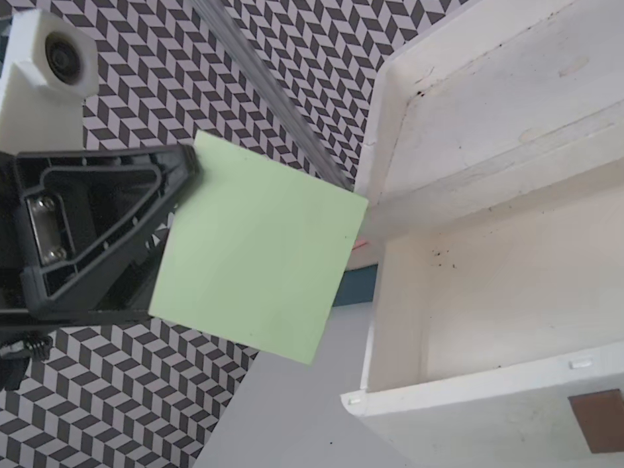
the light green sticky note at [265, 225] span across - 3 in
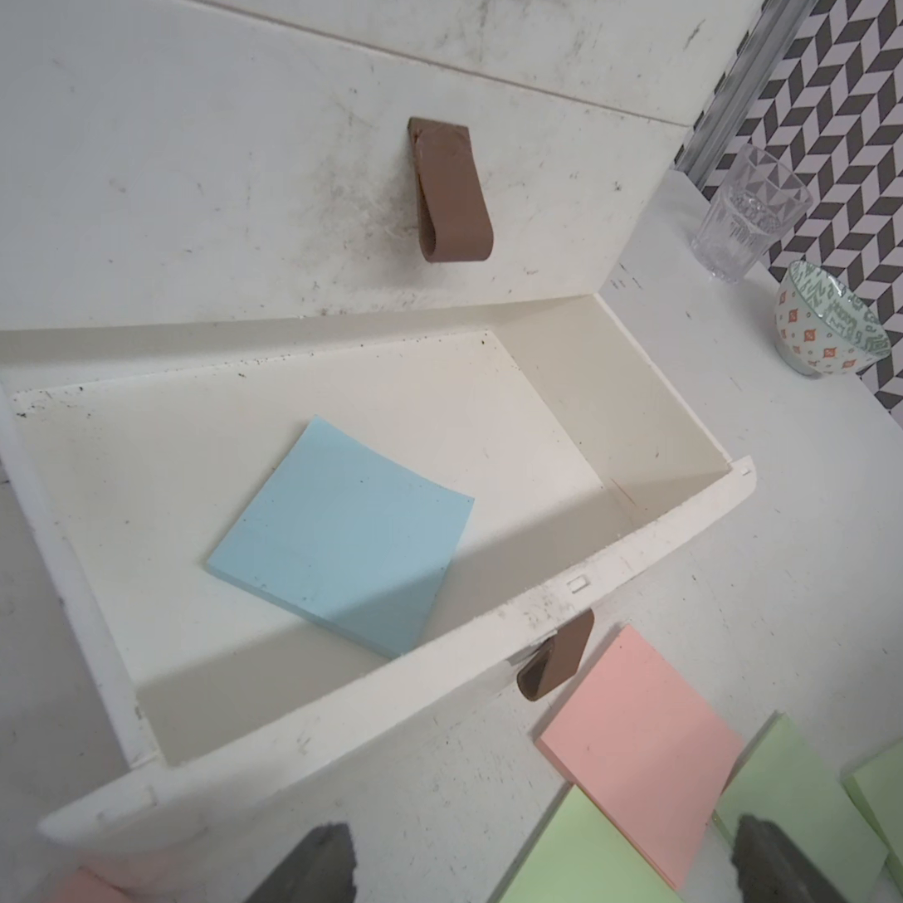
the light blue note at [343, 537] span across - 3 in
